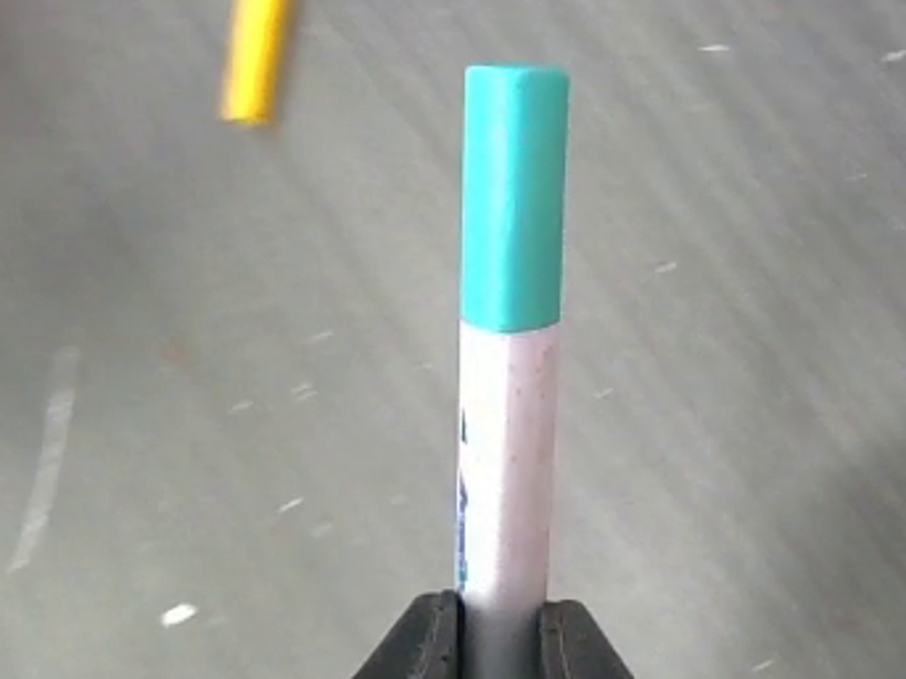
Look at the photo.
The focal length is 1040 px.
Q: Please tell me the depth of the teal cap seen at (513, 101) as seen from the camera. I need it in centimetres.
A: 11.4 cm
Q: Before the grasp: does the teal cap seen at (513, 101) fit within a 2.6 cm grip aperture? (Y/N)
A: Y
Q: Sanity check: how long is the teal cap seen at (513, 101) really? I need it in centimetres.
A: 2.9 cm
